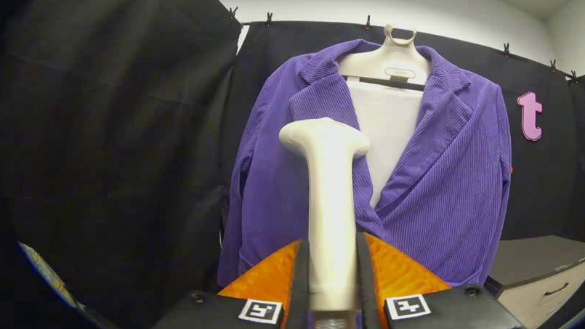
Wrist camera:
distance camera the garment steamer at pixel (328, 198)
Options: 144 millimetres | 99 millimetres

144 millimetres

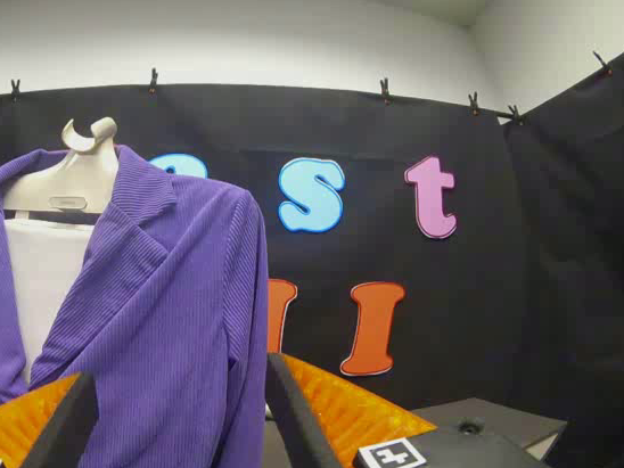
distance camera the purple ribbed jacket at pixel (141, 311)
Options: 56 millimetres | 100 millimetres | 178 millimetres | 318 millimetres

318 millimetres

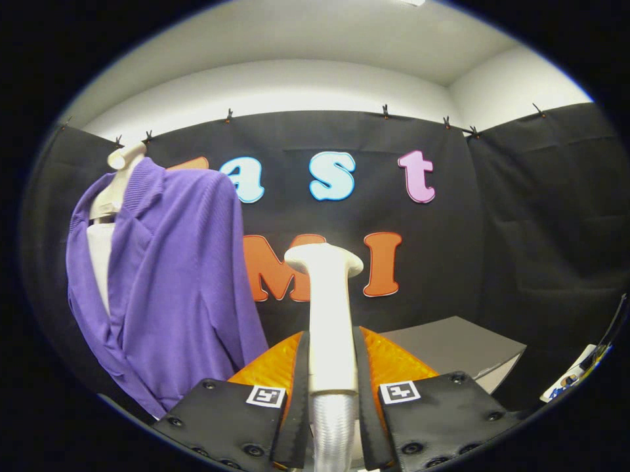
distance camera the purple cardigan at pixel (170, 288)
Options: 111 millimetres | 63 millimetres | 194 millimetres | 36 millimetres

194 millimetres

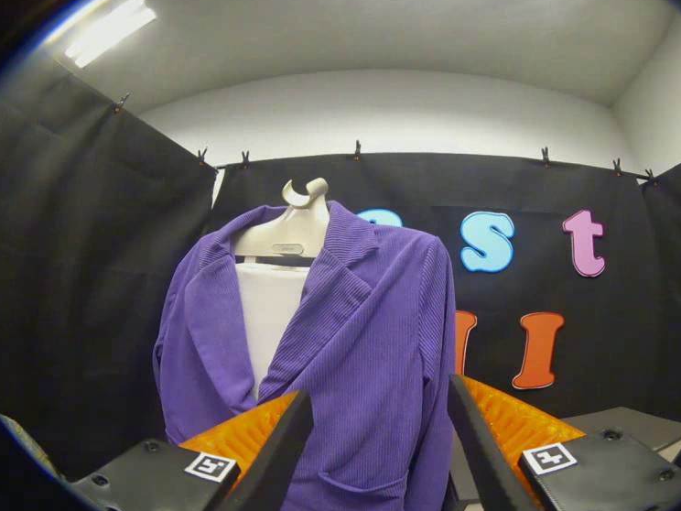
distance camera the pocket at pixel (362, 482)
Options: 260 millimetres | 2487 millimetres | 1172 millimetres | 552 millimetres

260 millimetres

